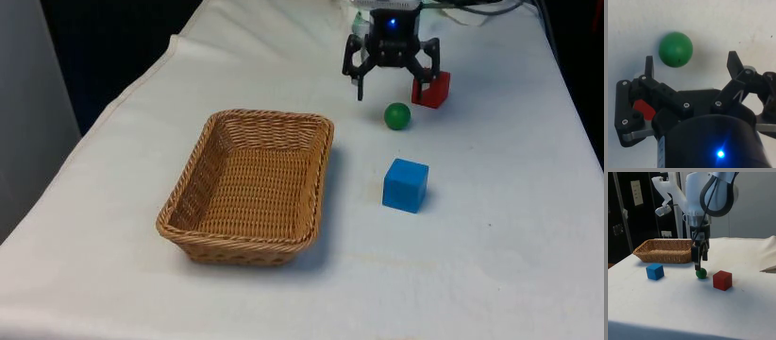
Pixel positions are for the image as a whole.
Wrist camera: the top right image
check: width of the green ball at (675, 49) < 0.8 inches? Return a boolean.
false
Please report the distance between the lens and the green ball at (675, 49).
about 25.2 centimetres
